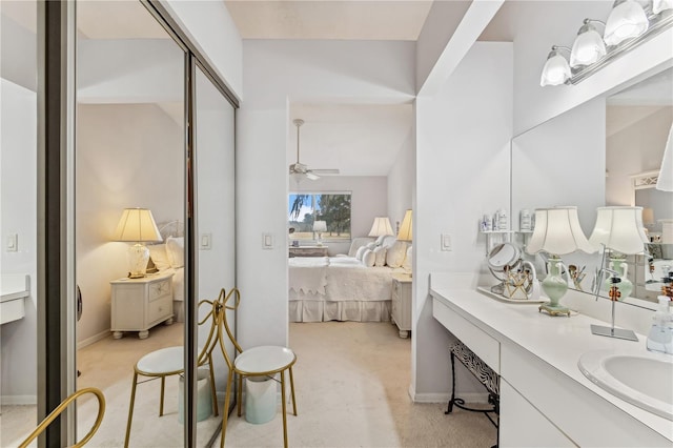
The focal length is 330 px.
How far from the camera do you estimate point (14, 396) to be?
0.72 metres

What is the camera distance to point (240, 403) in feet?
6.93

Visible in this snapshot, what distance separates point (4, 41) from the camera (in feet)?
2.26

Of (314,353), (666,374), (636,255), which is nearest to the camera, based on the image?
(666,374)

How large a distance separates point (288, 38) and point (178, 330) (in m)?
2.17

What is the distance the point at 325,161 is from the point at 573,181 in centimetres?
503

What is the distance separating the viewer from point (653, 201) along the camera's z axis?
51.7 inches

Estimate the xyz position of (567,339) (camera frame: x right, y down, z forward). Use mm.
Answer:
(918, 458, 1318)

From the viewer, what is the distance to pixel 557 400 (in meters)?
1.06

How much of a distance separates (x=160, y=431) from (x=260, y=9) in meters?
2.41

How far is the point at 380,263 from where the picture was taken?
458 cm

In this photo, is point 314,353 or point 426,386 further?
point 314,353

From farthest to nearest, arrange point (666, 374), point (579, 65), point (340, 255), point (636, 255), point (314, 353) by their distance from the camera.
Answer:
point (340, 255) → point (314, 353) → point (579, 65) → point (636, 255) → point (666, 374)

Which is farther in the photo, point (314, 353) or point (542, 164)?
point (314, 353)

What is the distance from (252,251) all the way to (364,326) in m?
2.19

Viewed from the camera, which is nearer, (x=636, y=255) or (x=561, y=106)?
(x=636, y=255)

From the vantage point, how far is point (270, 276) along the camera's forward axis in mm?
2322

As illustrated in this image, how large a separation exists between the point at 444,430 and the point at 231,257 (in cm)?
172

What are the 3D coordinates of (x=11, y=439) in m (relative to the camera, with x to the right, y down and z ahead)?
(-0.69, 0.45, 0.70)

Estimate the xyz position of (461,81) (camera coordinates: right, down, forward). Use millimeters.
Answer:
(881, -1007, 2344)

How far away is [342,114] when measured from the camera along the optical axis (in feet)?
14.2

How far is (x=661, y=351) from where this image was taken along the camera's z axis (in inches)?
44.4

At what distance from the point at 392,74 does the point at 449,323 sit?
171 cm
